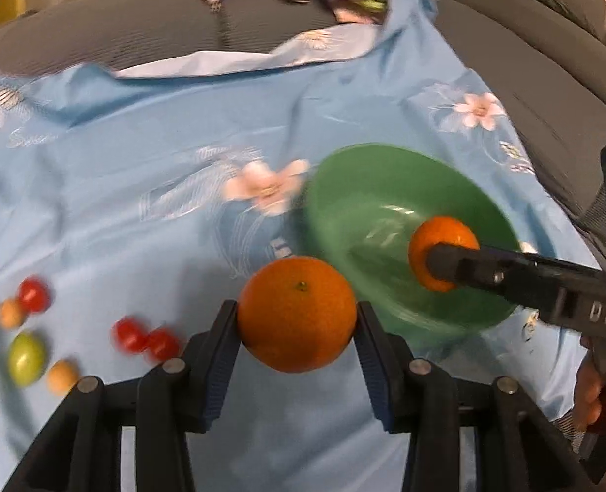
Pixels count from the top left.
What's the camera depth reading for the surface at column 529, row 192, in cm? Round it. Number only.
45

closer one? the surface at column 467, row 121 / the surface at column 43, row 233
surface at column 43, row 233

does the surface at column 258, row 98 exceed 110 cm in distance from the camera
No.

